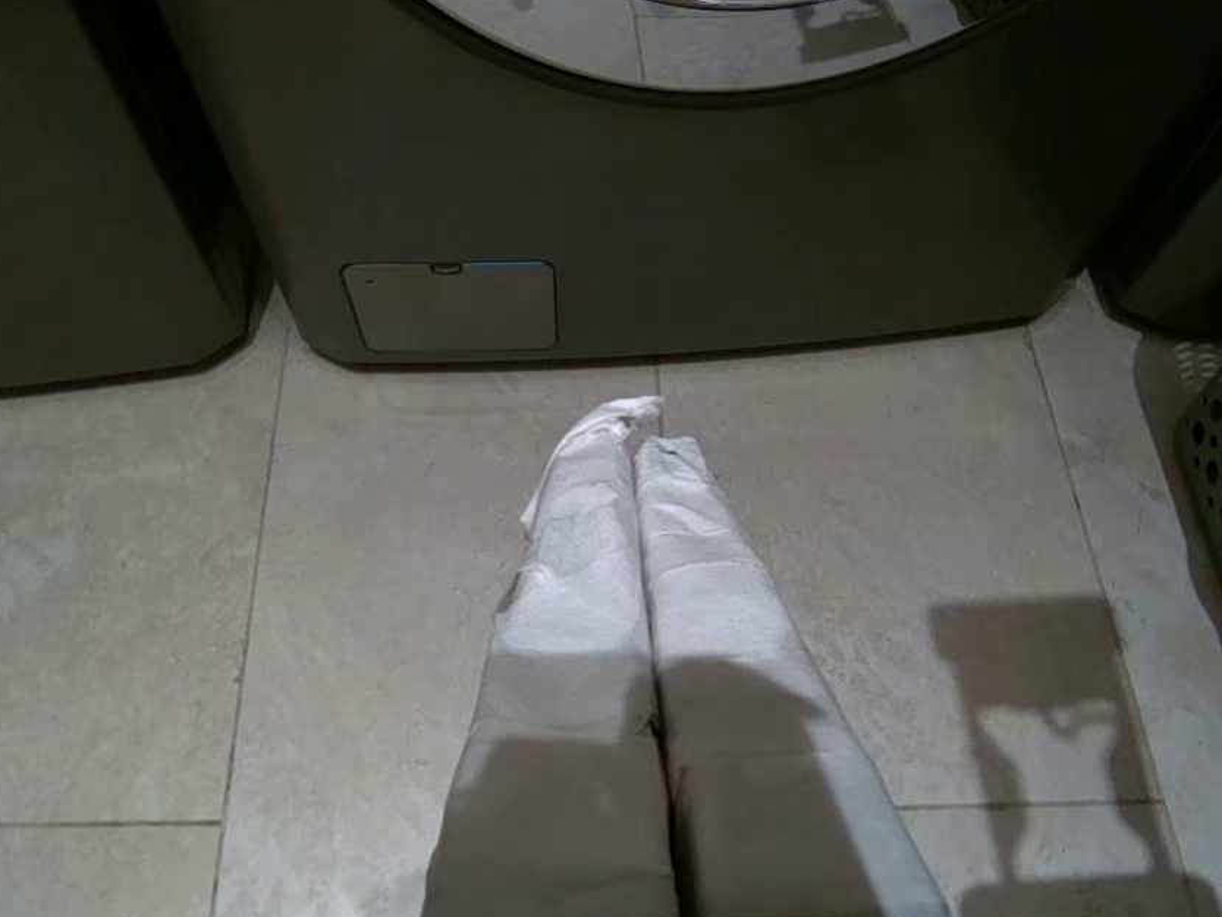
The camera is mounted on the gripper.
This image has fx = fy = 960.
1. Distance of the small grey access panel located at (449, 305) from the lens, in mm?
Roughly 754 mm.
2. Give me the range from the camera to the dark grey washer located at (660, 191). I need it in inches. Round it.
Roughly 26 in.
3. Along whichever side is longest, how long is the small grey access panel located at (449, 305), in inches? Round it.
Roughly 6 in.
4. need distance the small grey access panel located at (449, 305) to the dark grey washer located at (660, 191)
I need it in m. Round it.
Roughly 0.19 m.
